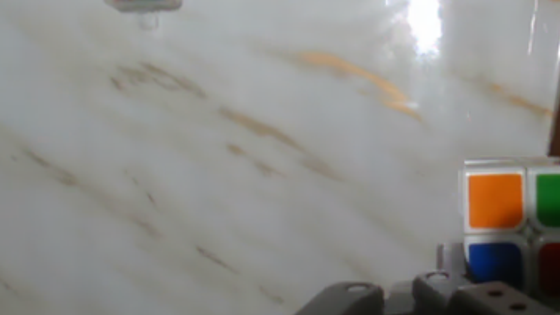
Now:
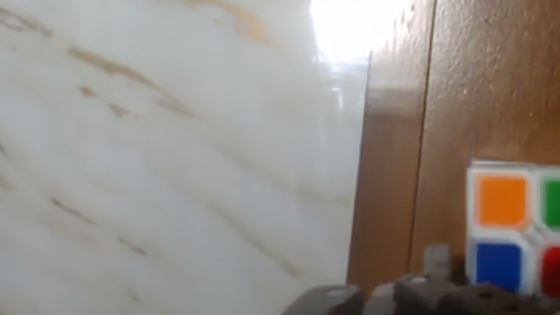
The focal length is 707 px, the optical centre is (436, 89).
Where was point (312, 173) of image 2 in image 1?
[443, 240]
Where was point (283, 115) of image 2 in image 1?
[418, 183]
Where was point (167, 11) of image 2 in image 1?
[313, 79]
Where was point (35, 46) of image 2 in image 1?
[188, 105]
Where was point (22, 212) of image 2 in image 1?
[170, 261]
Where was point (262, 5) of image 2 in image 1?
[404, 78]
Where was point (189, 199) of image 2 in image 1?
[326, 258]
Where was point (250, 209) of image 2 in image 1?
[383, 270]
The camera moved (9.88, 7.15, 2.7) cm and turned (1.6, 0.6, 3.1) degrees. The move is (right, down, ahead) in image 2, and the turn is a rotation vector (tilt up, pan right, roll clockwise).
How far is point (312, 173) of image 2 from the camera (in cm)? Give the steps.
Match in image 1: (443, 240)
Lens distortion: small
With the camera's turn undone = (443, 240) rotated by (-1.6, -0.6, -3.1) degrees = (444, 260)
Shift in x = 444 - 312 = 132 px
Pixels from centre = 444 - 436 = 8 px
Depth = (focal length * move right - pixels from centre * move ahead) / shift = (707 * 9.88 - 8 * 2.7) / 132 = (6985.16 - 21.6) / 132 = 6963.56 / 132 = 52.8 cm
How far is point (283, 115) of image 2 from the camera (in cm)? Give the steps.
Match in image 1: (418, 183)
Lens distortion: small
With the camera's turn undone = (418, 183) rotated by (-1.6, -0.6, -3.1) degrees = (416, 204)
Shift in x = 416 - 283 = 133 px
Pixels from centre = 416 - 436 = -20 px
Depth = (focal length * move right - pixels from centre * move ahead) / shift = (707 * 9.88 - (-20) * 2.7) / 133 = (6985.16 - (-54)) / 133 = 7039.16 / 133 = 52.9 cm
